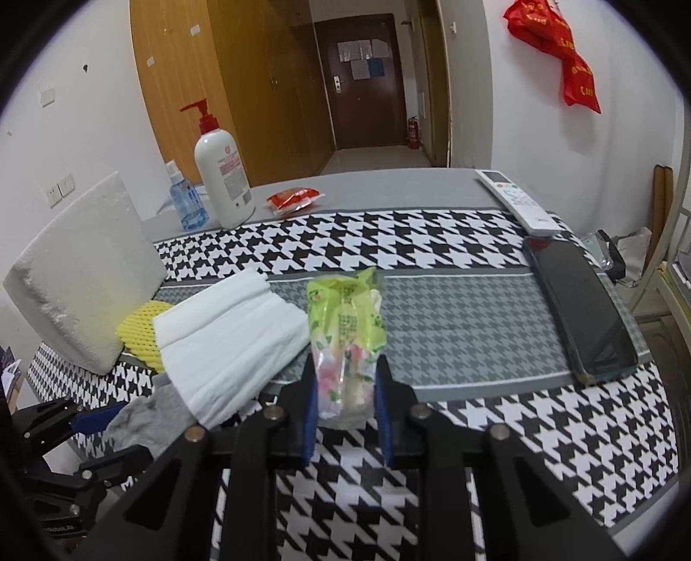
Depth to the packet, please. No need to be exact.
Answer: 11 cm
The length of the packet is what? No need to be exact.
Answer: 7 cm
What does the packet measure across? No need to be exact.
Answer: 3 cm
